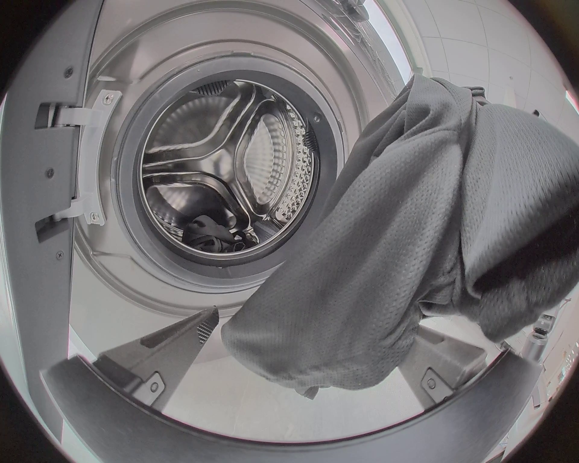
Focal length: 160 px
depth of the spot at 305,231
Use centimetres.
31.8 centimetres
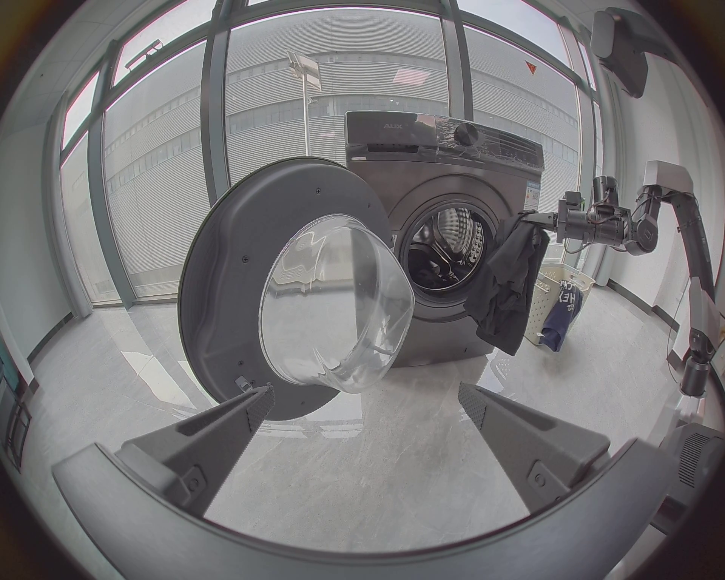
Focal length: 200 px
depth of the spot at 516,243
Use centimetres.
32.8 centimetres
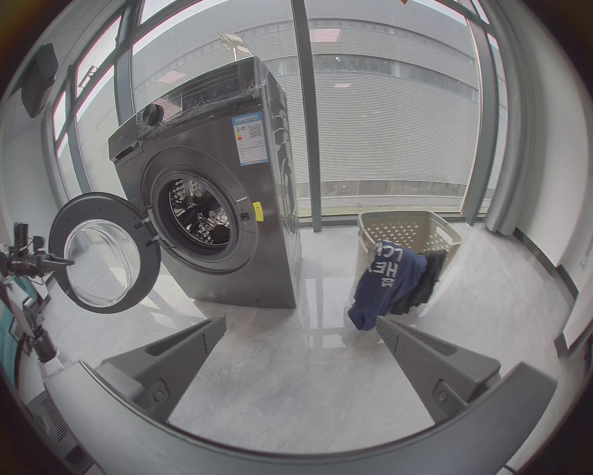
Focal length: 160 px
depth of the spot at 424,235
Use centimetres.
63.5 centimetres
